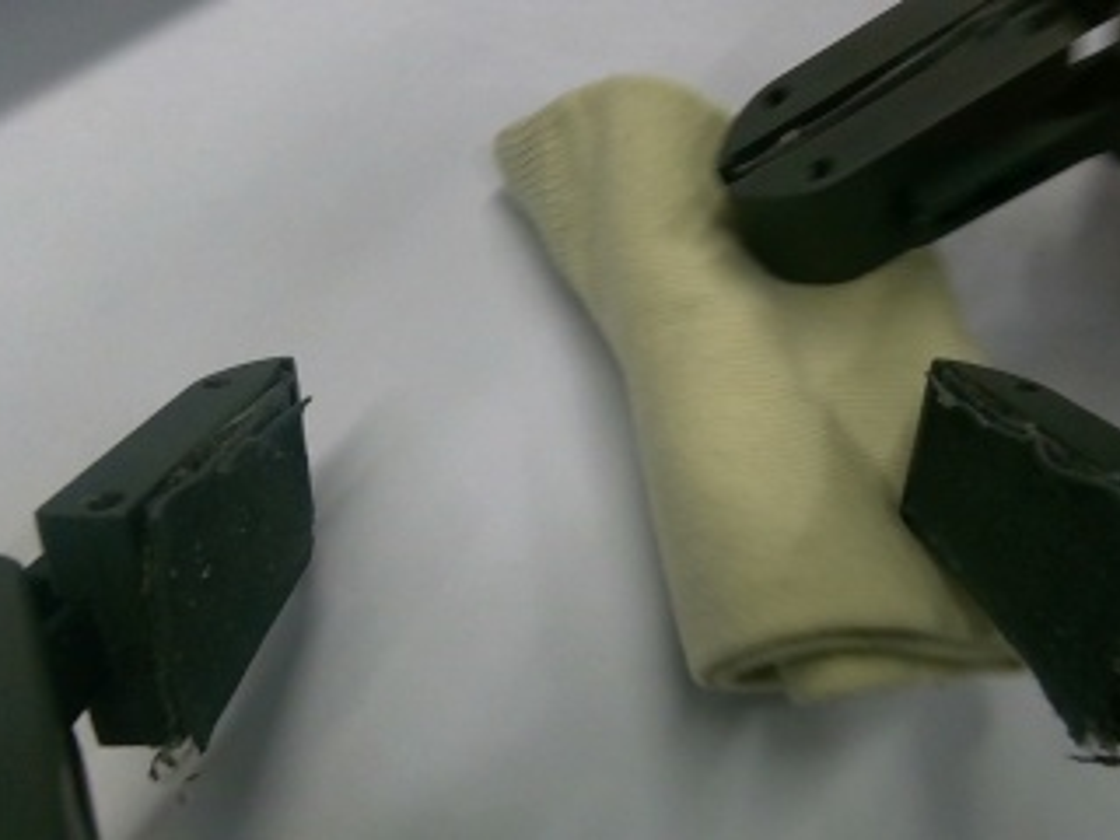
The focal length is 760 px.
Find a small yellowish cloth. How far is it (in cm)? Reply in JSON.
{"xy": [775, 369], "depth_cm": 9.3}
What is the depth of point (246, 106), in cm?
13.7
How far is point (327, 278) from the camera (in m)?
0.124
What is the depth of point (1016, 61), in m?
0.083
